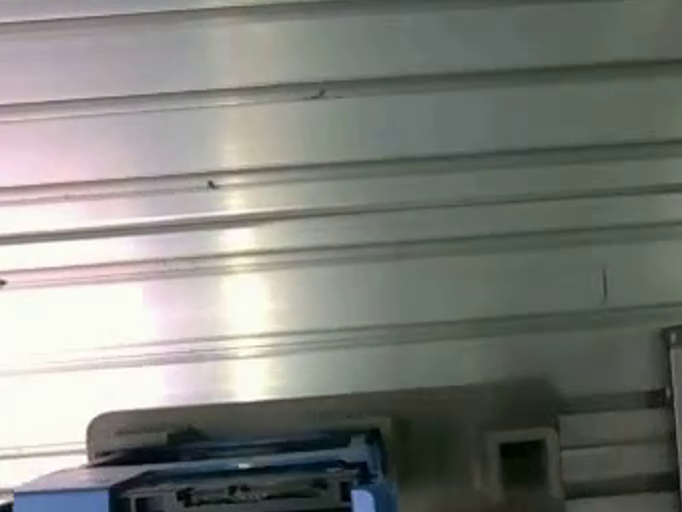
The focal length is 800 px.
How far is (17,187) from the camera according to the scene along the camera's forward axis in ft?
1.29

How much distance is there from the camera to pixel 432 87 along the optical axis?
15.41 inches

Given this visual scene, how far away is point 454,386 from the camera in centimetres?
36.5

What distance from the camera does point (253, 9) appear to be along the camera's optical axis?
400 millimetres

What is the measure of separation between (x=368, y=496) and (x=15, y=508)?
0.10 meters

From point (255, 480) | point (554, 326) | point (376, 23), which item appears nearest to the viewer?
point (255, 480)

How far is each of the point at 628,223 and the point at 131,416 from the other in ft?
0.83

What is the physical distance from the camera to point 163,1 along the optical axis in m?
0.40

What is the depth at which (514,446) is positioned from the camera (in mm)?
331

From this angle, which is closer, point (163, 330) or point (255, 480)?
point (255, 480)

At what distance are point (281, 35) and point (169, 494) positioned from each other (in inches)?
9.82

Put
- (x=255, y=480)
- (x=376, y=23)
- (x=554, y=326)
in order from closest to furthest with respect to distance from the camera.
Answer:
(x=255, y=480)
(x=554, y=326)
(x=376, y=23)

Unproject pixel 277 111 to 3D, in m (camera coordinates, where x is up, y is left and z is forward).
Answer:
(0.068, 0.030, 0.392)

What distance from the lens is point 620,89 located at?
15.23 inches

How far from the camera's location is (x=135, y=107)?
1.306 ft

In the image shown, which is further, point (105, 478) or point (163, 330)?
point (163, 330)

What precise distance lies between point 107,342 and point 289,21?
6.96 inches

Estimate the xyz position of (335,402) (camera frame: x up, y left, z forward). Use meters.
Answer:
(-0.068, 0.002, 0.367)

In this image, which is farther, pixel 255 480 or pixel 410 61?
pixel 410 61

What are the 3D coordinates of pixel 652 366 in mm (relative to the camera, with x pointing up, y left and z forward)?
(-52, -149, 368)

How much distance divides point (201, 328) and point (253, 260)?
41 millimetres

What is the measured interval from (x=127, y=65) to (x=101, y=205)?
69 mm

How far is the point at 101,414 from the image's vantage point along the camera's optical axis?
372 millimetres
